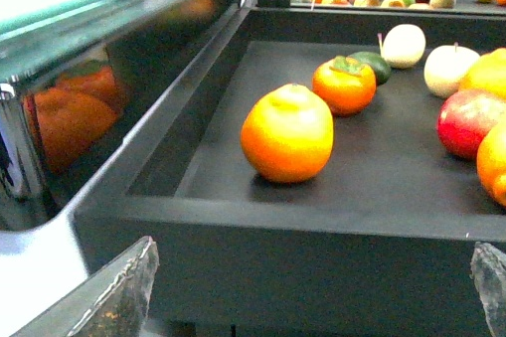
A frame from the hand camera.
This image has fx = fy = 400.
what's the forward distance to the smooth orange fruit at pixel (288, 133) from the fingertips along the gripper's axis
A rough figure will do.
10 in
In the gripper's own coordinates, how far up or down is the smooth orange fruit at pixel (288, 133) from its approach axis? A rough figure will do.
down: 3 in
